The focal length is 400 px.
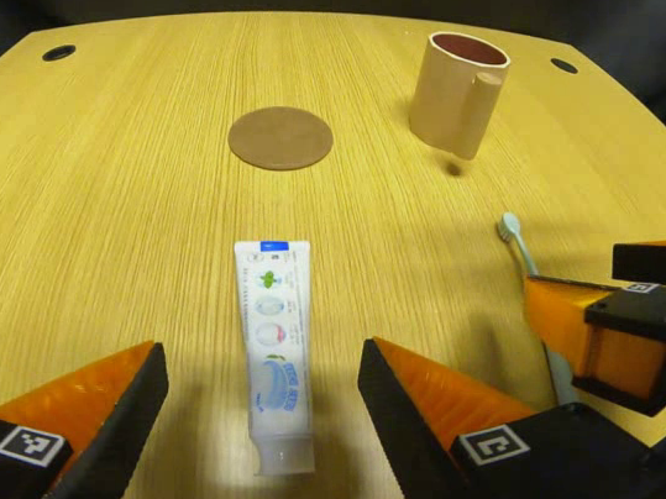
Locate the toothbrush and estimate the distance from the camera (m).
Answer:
(518, 240), 0.250 m

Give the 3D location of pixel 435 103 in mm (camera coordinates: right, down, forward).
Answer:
(85, -127, 282)

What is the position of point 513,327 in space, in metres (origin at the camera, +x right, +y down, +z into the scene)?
(0.112, 0.058, 0.221)

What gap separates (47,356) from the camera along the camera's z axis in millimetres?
168

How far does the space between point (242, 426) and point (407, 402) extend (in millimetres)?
98

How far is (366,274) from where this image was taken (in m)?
0.232

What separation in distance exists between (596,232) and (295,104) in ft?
0.965

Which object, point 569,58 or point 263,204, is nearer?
point 263,204

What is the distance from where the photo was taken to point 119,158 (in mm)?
261

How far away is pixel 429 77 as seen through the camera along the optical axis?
0.898 feet

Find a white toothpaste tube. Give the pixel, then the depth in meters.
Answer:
(273, 351), 0.178 meters

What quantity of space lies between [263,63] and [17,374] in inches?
15.47

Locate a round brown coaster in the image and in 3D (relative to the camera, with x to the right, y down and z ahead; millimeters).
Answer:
[281, 137], at (-40, -99, 292)

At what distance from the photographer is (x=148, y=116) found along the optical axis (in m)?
0.295

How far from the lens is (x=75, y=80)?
0.321 metres

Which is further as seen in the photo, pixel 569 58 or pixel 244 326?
pixel 569 58

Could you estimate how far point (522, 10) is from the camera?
1.669 ft

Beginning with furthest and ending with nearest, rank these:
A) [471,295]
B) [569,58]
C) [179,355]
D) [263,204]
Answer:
[569,58] → [263,204] → [471,295] → [179,355]

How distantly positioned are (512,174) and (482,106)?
0.087m

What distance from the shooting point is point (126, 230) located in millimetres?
226

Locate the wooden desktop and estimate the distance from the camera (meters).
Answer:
[75, 234], 0.216 meters
